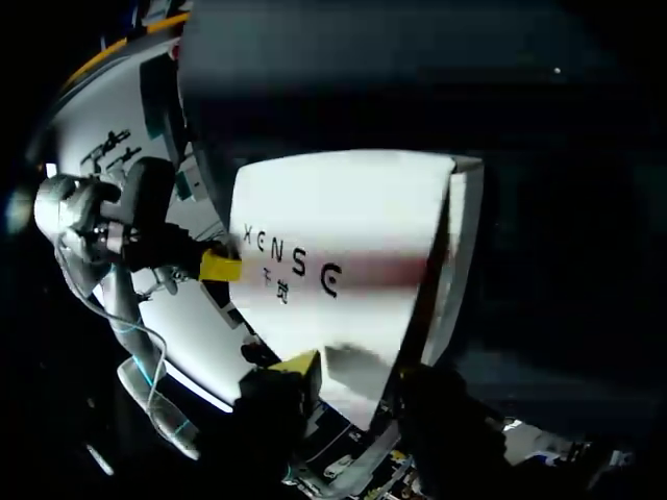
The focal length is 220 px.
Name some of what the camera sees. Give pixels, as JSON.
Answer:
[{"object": "lid", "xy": [334, 260]}]

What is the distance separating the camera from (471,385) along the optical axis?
17.9cm

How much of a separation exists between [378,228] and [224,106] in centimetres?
30.6

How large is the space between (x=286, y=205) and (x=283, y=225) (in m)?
0.01

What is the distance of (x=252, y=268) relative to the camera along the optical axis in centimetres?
17.2

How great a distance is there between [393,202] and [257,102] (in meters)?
0.20

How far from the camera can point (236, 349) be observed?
3370mm

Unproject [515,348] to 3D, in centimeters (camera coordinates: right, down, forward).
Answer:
(12.3, 6.0, 11.8)

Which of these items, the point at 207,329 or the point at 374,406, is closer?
the point at 374,406

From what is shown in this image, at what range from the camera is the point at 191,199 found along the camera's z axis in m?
2.10

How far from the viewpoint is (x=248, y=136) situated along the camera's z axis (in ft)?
0.69

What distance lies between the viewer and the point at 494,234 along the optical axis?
0.317 ft

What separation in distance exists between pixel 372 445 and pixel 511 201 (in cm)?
102.7

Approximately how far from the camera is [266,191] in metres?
0.15

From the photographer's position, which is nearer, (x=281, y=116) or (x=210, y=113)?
(x=281, y=116)

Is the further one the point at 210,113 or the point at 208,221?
the point at 208,221

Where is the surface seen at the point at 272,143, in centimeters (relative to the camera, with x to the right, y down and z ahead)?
(-7.7, -12.6, 18.6)

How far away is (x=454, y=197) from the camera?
0.07 metres
